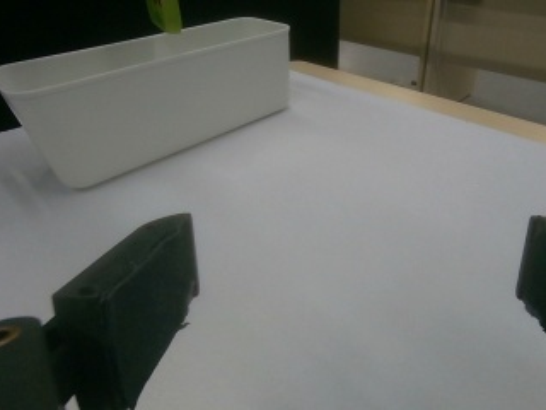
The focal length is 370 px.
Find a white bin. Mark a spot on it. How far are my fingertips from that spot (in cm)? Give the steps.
Where the fingertips would meet: at (351, 226), depth: about 11.2 cm
White bin: at (149, 103), depth: about 33.6 cm
Forward = object depth - fingertip depth = 33.6 - 11.2 = 22.4 cm
Right of the fingertips: about -16.6 cm
Down from the fingertips: about -9.8 cm
Straight-line distance = sqrt(forward^2 + right^2 + down^2) = sqrt(22.4^2 + (-16.6)^2 + (-9.8)^2) = 29.6 cm
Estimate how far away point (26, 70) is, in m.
0.334
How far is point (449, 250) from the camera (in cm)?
26.5
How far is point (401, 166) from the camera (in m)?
0.357
